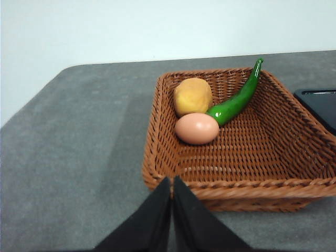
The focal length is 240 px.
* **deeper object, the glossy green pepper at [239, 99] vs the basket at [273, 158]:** The glossy green pepper.
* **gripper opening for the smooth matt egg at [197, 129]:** 5.9 cm.
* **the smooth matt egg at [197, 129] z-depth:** 30.9 cm.
